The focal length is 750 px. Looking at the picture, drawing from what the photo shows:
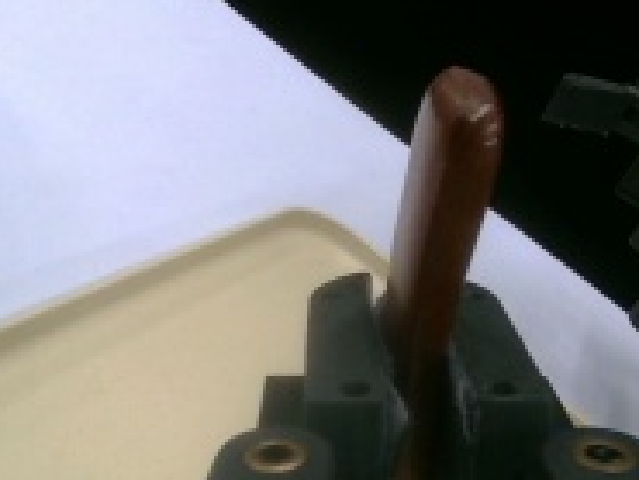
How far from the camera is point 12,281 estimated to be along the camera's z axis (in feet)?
0.867

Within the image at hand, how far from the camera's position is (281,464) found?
0.068 meters

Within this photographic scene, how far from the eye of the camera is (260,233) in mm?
361

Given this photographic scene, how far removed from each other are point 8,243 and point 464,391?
240mm

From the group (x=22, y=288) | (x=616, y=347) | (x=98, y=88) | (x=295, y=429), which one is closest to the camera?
(x=295, y=429)

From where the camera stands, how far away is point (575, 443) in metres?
0.071

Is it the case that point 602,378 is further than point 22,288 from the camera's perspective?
Yes

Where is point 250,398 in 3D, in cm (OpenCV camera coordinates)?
(-2.6, 5.9, 27.5)

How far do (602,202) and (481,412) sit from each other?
124.3 centimetres

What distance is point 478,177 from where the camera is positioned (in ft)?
0.256

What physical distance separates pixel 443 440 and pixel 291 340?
23.7 cm

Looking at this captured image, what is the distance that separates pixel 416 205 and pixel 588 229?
124.9 cm

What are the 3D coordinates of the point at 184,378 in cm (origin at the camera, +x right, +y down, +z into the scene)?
(-4.8, 4.9, 26.5)

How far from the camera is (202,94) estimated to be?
47.3cm

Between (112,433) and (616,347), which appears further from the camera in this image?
(616,347)

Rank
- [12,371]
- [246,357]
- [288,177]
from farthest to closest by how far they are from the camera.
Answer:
1. [288,177]
2. [246,357]
3. [12,371]

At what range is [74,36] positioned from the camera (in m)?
0.443

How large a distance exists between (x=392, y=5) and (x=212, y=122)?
92.7cm

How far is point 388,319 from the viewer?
89 millimetres

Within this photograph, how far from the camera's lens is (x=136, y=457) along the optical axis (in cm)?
22.7

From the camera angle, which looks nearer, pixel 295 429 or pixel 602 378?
pixel 295 429

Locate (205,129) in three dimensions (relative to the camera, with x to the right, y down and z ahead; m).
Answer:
(-0.065, -0.063, 0.438)

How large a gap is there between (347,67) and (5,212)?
112.2 centimetres
